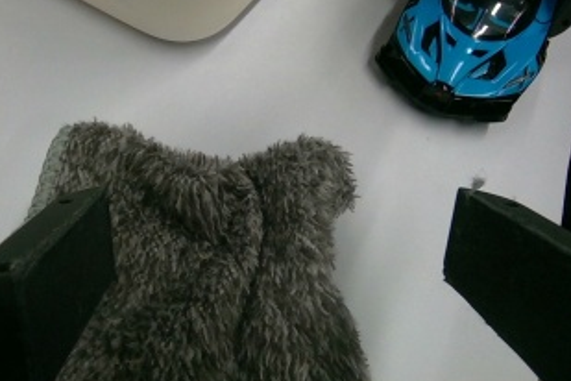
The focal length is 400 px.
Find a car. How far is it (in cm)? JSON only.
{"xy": [461, 58], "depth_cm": 18.1}
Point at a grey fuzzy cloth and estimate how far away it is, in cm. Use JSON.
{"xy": [220, 322], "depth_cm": 10.9}
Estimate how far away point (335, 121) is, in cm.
19.1
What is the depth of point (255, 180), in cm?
14.2
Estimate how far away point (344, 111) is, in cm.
19.4
